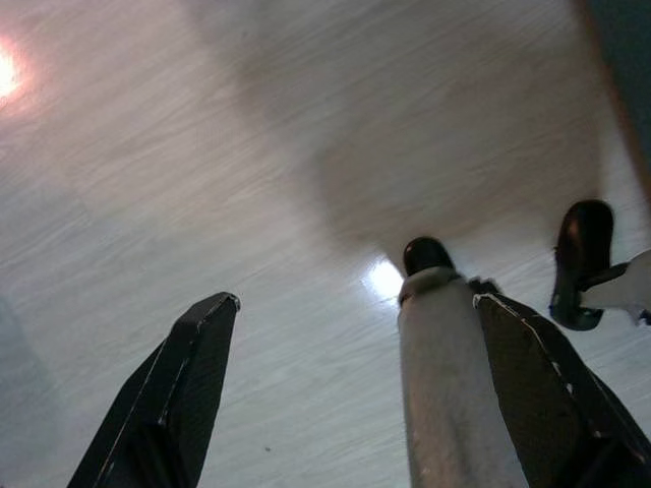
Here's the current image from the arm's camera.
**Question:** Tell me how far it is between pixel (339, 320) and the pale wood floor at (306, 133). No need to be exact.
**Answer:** 0.28 m

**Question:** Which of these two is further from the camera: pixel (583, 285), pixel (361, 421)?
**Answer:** Pixel (361, 421)

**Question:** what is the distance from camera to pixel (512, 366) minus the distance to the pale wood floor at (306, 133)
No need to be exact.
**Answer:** -0.48 m

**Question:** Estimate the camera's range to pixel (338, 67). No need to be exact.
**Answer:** 0.55 m

